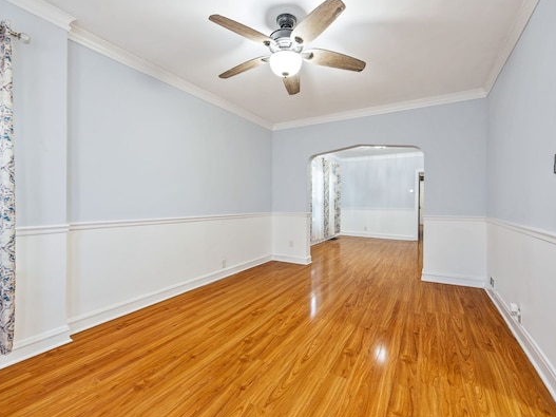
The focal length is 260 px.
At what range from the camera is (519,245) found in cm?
205

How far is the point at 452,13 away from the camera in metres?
1.93

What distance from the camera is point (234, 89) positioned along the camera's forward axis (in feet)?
10.8

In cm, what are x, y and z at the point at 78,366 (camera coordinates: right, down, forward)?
(-135, 107, 176)

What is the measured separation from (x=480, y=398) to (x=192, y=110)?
12.0 feet

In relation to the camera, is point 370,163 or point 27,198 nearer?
point 27,198

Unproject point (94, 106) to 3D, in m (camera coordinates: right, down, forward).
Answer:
(-1.64, -0.92, 2.31)

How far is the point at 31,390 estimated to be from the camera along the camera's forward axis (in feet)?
5.06

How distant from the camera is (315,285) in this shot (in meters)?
3.46

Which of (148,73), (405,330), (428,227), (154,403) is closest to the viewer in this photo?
(154,403)

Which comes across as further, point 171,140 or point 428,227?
point 428,227

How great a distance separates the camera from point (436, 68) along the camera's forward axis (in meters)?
2.74

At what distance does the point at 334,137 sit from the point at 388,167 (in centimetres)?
426

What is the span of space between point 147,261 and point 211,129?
1.88 metres

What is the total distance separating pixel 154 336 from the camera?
7.07 ft

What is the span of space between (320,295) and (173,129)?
2.61m

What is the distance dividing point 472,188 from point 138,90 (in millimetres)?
4138

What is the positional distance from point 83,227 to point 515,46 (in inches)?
157

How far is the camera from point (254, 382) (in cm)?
160

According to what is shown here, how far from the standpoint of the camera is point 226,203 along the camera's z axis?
12.5ft

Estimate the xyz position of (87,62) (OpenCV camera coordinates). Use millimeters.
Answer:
(-1673, -1277, 2255)

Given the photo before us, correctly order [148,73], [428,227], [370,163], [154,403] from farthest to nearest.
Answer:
1. [370,163]
2. [428,227]
3. [148,73]
4. [154,403]

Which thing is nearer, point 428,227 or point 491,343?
point 491,343
